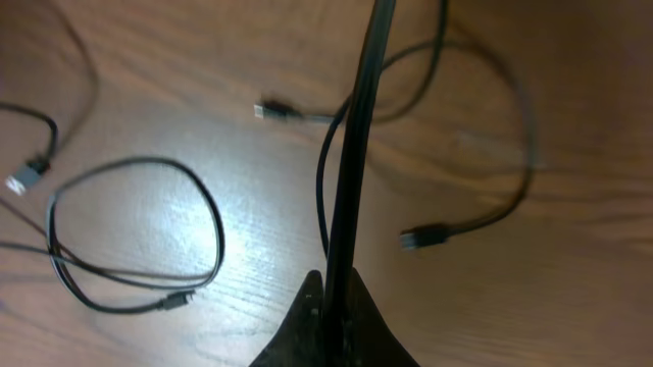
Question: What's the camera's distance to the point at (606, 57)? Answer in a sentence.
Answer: The estimated depth of the point at (606, 57) from the camera is 25.3 cm.

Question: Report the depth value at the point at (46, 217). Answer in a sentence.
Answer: The point at (46, 217) appears at a camera distance of 28.5 cm.

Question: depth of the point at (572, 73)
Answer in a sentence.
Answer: The z-distance from the camera to the point at (572, 73) is 25.6 cm.

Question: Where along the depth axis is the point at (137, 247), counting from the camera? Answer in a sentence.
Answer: The depth at the point at (137, 247) is 29.5 cm.

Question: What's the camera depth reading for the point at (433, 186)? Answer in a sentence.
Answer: The distance between the lens and the point at (433, 186) is 28.1 cm.

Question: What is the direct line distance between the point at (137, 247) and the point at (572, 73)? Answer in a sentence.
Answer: Measured point to point, the point at (137, 247) and the point at (572, 73) are 39.1 cm apart.

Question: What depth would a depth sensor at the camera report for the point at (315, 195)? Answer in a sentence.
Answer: In this image, the depth of the point at (315, 195) is roughly 28.3 cm.

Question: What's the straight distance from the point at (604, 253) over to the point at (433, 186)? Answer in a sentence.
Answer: In the real scene, the point at (604, 253) and the point at (433, 186) are separated by 17.9 cm, point to point.

